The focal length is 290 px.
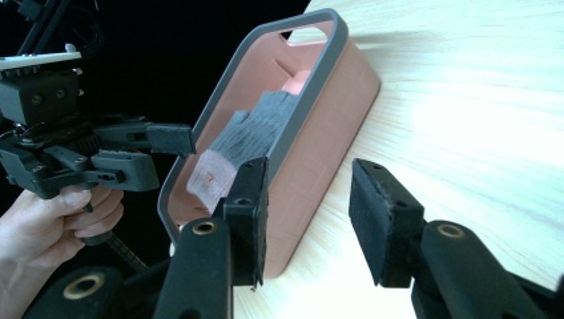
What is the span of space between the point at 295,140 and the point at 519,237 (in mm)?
162

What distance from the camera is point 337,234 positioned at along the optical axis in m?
0.265

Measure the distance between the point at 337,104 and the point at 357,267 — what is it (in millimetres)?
142

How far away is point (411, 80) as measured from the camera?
0.274m

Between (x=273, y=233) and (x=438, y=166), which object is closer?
(x=438, y=166)

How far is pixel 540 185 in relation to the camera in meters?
0.174

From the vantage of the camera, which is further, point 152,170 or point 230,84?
point 230,84

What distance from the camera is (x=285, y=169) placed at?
9.71 inches

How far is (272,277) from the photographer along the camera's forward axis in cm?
29.2

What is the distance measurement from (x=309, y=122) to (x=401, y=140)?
84 mm

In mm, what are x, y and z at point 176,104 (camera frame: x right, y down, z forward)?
(-337, -176, 923)

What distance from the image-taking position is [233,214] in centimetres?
7.3

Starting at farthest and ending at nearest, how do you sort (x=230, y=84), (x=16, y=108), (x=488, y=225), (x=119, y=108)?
1. (x=119, y=108)
2. (x=230, y=84)
3. (x=16, y=108)
4. (x=488, y=225)

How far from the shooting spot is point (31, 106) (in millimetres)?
213

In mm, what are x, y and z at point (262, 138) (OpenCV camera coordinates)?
(-19, -21, 291)

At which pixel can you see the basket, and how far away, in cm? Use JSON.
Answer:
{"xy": [326, 60], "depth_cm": 23.8}

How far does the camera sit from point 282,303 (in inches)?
10.89

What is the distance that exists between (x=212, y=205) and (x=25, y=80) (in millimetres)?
174
